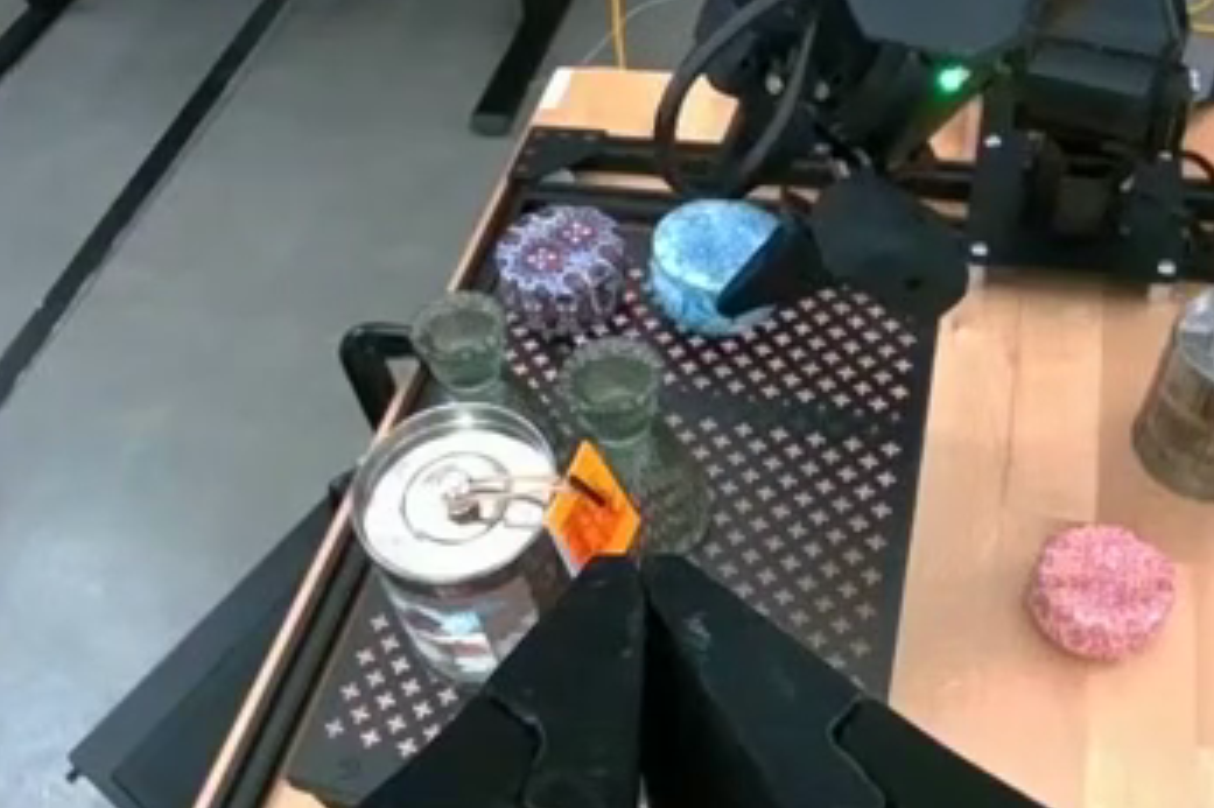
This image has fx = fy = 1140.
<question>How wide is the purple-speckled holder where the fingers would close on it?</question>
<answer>I'd put it at 6.0 centimetres.</answer>
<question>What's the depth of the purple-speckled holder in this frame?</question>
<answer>That's 54.0 centimetres.</answer>
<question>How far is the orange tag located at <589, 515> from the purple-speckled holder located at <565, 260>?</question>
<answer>Roughly 17.2 centimetres in a straight line.</answer>
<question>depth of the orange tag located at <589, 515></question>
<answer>I'd estimate 40.7 centimetres.</answer>
